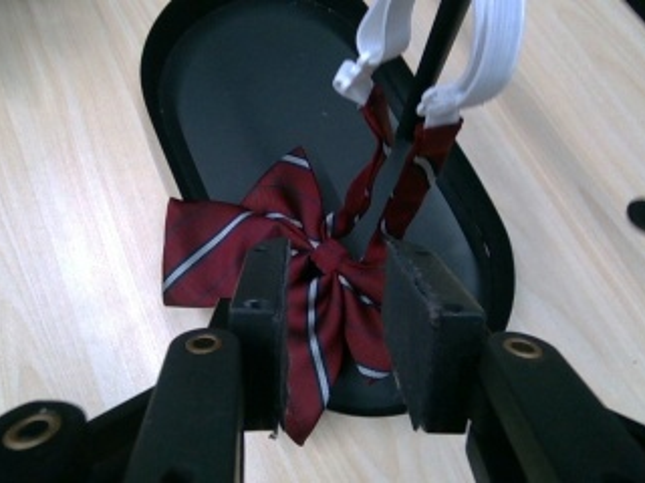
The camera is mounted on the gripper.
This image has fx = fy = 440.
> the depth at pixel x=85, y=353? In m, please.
Around 0.250 metres
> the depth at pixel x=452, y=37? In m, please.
Around 0.199 metres
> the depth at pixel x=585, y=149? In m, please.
Around 0.293 metres
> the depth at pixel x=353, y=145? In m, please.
Around 0.285 metres
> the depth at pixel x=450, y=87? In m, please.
Around 0.118 metres
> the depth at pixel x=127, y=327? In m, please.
Around 0.255 metres
